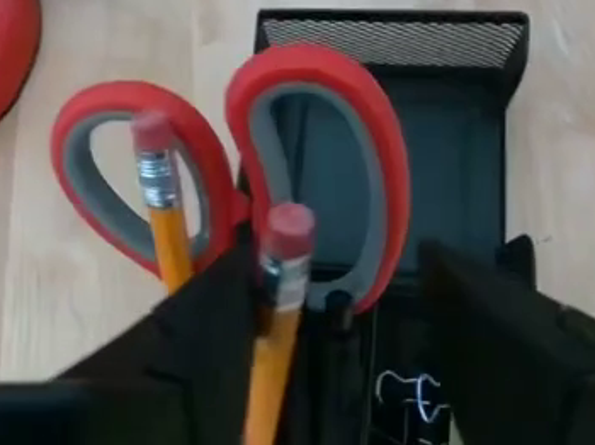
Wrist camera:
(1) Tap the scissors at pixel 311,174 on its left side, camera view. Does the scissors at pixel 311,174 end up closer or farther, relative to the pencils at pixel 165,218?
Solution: farther
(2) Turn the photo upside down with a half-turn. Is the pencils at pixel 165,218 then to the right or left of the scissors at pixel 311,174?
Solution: right
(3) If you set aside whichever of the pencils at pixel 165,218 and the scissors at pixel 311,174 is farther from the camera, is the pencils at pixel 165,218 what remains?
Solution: yes
